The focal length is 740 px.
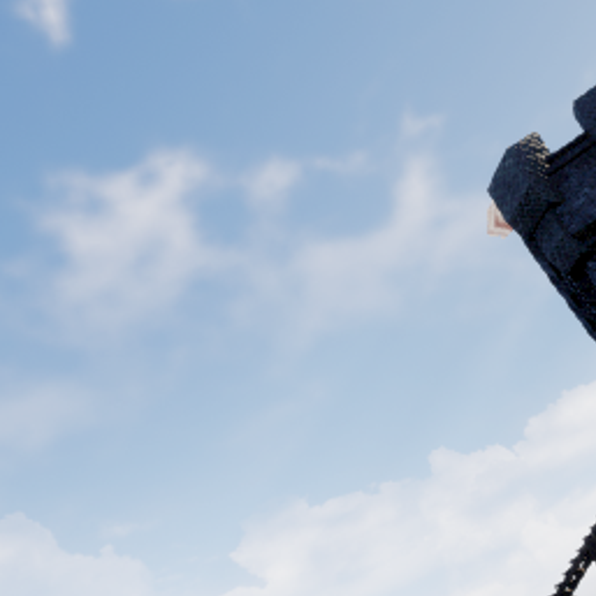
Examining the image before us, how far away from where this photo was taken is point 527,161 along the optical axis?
59.2 ft

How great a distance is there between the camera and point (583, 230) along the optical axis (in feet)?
55.6

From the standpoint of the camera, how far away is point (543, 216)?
17.7 metres

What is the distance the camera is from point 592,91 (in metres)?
17.4
